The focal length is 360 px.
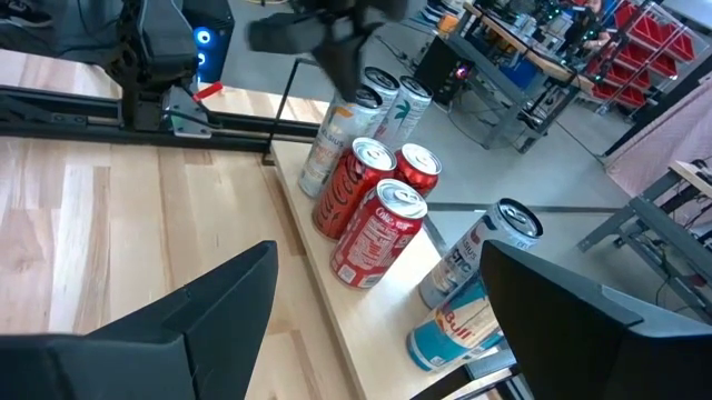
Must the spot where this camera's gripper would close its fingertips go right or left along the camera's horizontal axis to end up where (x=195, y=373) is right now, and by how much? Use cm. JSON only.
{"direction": "left", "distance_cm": 3.8}

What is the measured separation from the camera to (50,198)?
388 millimetres

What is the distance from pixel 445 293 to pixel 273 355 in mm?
200

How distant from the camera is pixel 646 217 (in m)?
2.30

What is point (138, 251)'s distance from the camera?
1.270ft

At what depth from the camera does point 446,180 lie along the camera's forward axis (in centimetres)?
250.6

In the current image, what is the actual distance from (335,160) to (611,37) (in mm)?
3538

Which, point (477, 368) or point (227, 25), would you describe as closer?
point (477, 368)

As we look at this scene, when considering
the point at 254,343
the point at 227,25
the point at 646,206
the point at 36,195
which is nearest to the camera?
the point at 254,343

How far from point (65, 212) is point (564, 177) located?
12.771ft

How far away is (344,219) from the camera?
1.390ft

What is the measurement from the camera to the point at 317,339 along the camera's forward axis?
40.3 centimetres

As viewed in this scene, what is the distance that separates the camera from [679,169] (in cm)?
208.2

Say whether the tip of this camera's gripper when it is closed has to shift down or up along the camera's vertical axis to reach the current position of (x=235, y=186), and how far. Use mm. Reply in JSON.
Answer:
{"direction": "up", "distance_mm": 32}

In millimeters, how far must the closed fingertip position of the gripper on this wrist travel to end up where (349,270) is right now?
296

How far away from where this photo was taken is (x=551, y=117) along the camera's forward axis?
10.814ft

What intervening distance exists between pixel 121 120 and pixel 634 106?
680.1 cm

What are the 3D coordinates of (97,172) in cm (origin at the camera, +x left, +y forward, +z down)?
(31.1, 43.6, -2.8)

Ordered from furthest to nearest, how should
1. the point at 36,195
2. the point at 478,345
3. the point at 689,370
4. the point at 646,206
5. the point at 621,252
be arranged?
the point at 621,252
the point at 646,206
the point at 36,195
the point at 478,345
the point at 689,370

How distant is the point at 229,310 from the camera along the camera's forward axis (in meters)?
0.07

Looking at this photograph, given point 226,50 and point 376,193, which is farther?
point 226,50

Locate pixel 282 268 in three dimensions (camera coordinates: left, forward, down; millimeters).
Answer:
(89, 449, 90)

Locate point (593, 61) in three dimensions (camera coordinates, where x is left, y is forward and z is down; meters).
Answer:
(-2.028, 3.026, -1.134)

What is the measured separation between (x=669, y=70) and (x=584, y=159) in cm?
218.4

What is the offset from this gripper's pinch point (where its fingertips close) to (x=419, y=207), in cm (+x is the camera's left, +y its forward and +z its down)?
(-5.5, 25.0, -0.7)

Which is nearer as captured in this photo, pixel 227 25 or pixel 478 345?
pixel 478 345

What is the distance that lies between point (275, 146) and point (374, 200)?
0.25 metres
